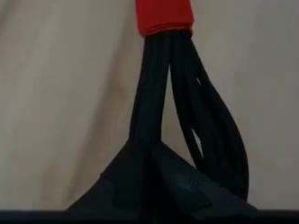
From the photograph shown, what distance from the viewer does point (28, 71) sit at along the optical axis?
164 millimetres

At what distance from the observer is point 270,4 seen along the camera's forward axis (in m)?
0.17

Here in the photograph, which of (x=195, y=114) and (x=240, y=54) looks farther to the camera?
(x=240, y=54)

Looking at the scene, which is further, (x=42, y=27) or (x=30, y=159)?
(x=42, y=27)

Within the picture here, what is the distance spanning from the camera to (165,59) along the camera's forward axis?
0.11 meters

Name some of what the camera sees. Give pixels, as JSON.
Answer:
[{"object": "red tie", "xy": [163, 11]}]

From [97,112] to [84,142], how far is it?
0.68 inches

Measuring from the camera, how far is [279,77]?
162 millimetres

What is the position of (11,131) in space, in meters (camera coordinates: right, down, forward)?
(-0.076, 0.011, 0.154)

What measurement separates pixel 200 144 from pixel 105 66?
0.251 ft

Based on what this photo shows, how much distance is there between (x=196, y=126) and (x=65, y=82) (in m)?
0.08

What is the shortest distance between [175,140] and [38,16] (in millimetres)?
112

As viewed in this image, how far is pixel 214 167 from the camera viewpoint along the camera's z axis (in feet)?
0.36

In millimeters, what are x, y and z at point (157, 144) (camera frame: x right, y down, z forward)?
(3, 11, 102)

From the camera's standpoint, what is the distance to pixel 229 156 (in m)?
0.12

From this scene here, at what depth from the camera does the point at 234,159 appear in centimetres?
11.6

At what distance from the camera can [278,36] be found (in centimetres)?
16.8

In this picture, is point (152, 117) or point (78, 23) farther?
point (78, 23)
